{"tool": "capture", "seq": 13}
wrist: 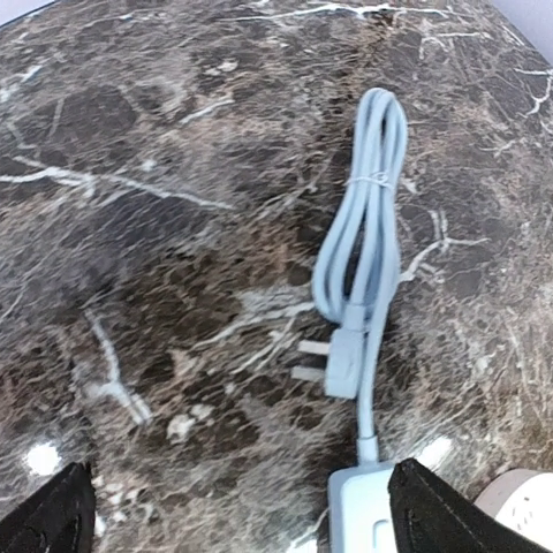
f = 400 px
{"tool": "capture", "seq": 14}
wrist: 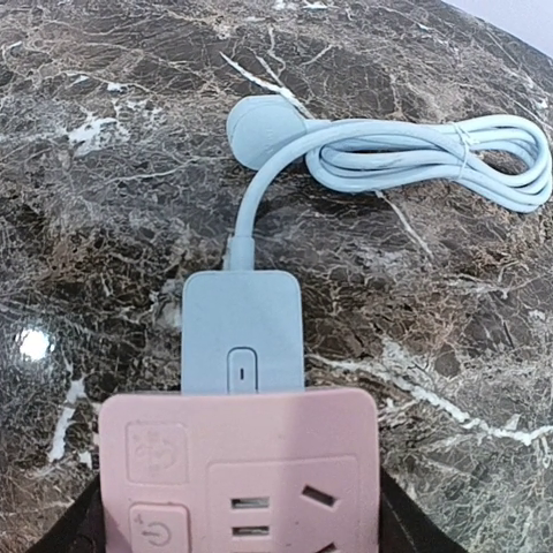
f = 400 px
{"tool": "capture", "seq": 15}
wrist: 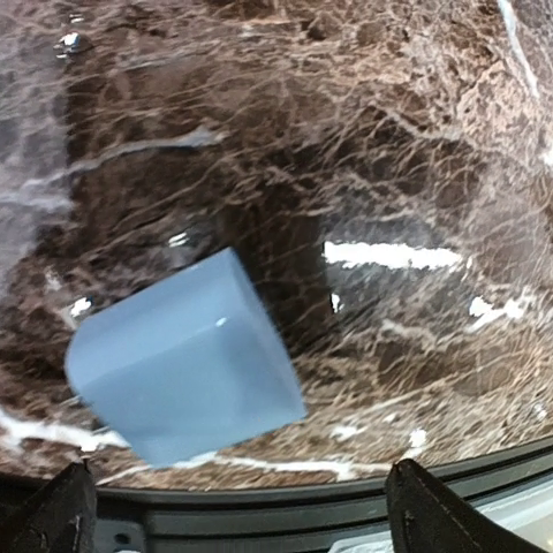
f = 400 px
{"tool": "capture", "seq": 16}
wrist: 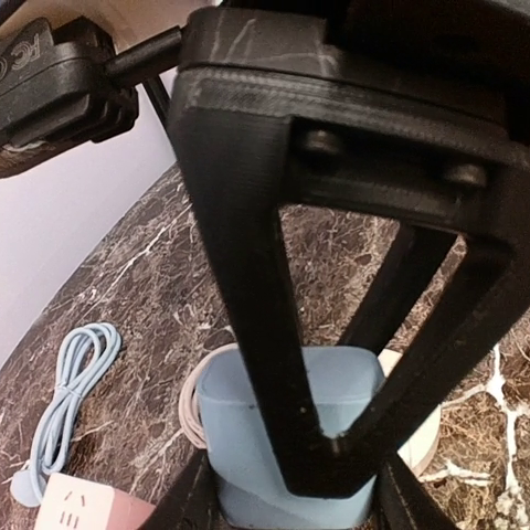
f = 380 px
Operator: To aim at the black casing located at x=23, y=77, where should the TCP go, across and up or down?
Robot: 54 mm to the left and 98 mm up.
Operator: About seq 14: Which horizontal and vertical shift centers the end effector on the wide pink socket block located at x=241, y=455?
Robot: Shift 2 mm to the left and 22 mm up.
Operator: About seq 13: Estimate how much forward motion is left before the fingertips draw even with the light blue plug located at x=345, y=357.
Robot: About 95 mm.
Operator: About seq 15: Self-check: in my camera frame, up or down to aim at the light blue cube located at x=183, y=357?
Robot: Up, in the image.
